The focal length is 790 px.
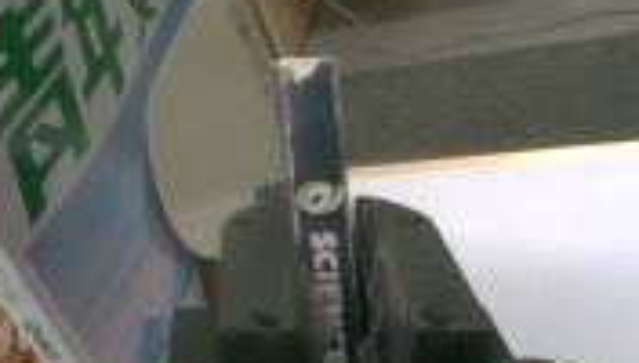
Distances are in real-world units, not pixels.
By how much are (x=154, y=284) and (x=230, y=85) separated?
0.114m

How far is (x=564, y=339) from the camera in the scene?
36.2 cm

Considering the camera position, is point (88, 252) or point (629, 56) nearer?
point (88, 252)

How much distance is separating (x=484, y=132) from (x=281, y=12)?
617mm

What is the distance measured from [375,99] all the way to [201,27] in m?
1.374

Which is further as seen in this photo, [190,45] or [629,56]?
[629,56]

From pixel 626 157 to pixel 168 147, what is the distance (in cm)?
25.9

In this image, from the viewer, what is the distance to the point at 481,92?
162.0 centimetres

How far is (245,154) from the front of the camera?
37.0cm

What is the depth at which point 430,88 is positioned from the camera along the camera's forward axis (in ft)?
5.502

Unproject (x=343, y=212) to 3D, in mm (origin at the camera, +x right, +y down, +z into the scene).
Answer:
(3, 4, 96)

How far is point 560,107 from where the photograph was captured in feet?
4.981

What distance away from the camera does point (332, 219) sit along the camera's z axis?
0.096 meters

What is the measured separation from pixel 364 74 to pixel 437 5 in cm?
27.4

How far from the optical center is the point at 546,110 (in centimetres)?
151.8

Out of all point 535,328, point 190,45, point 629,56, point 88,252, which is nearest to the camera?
point 88,252

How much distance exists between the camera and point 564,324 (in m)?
0.369

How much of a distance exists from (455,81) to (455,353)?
5.347ft

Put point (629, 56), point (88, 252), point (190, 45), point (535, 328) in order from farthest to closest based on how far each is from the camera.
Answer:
point (629, 56)
point (535, 328)
point (190, 45)
point (88, 252)

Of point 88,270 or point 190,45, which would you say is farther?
point 190,45

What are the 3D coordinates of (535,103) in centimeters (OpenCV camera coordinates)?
(40.4, -14.6, 154.5)

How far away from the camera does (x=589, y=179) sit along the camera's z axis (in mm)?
431

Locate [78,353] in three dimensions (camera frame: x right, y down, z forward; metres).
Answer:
(-0.078, 0.056, 0.247)
